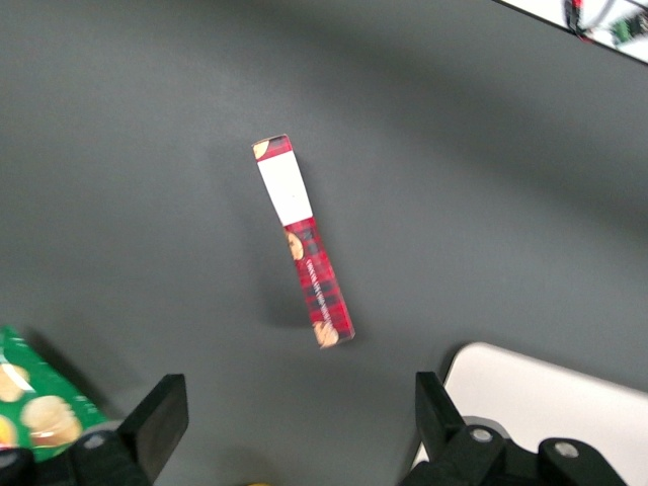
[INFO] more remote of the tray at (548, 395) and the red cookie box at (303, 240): The tray.
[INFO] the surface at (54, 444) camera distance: 0.456 m.
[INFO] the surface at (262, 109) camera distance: 0.489 m.
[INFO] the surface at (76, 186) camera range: 0.483 m.
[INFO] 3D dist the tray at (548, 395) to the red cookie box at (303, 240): 0.426 m.
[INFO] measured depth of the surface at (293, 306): 0.520 m.
